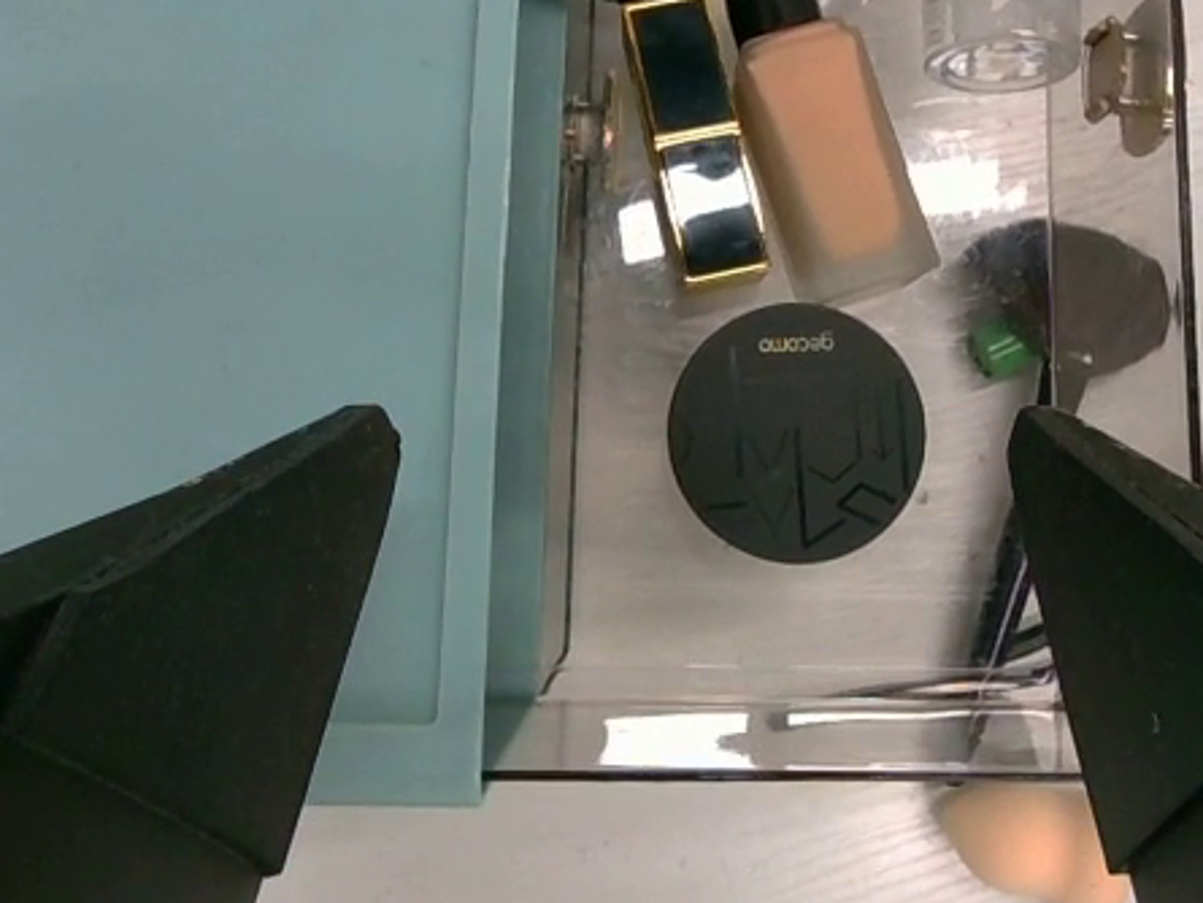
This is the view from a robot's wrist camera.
Q: If you were moving the teal box at (225, 90) instead, would you move it right or left, as the camera sees it, to put it dead centre?
1. right
2. left
A: 1
Q: Turning the image 90 degrees counterclockwise, in which half would the teal box at (225, 90) land, bottom or top?
1. bottom
2. top
A: 1
